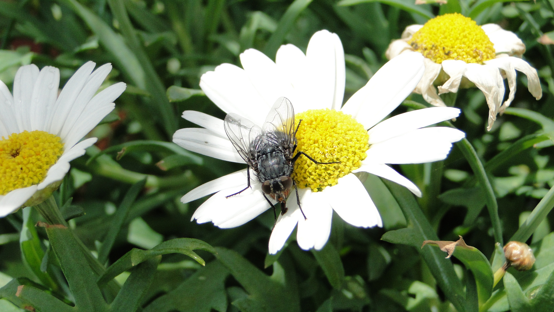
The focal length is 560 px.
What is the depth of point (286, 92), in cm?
9.0
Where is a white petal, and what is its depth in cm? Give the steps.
Pixel: (415, 146)
Edges: (364, 160), (464, 135)
Size in the image = sqrt((464 - 364)^2 + (160 - 135)^2) = 103 px
Real size ≈ 1.4 cm
Distance = focal length * real size / size in the image = 560 * 1.4 / 103 = 7.6 cm
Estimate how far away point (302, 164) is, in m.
0.082
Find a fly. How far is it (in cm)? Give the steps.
Pixel: (269, 151)
Edges: (270, 110), (285, 212)
Size in the image = sqrt((285 - 270)^2 + (212 - 110)^2) = 103 px
Real size ≈ 1.6 cm
Distance = focal length * real size / size in the image = 560 * 1.6 / 103 = 8.7 cm
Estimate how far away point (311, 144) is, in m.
0.083
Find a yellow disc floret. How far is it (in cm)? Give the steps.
Pixel: (453, 39)
Edges: (413, 35), (493, 45)
Size in the image = sqrt((493 - 413)^2 + (45 - 35)^2) = 81 px
Real size ≈ 1.3 cm
Distance = focal length * real size / size in the image = 560 * 1.3 / 81 = 9.0 cm
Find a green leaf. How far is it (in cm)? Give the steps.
Pixel: (154, 252)
Edges: (99, 278), (205, 242)
Size in the image = sqrt((205 - 99)^2 + (278 - 242)^2) = 112 px
Real size ≈ 1.5 cm
Distance = focal length * real size / size in the image = 560 * 1.5 / 112 = 7.5 cm
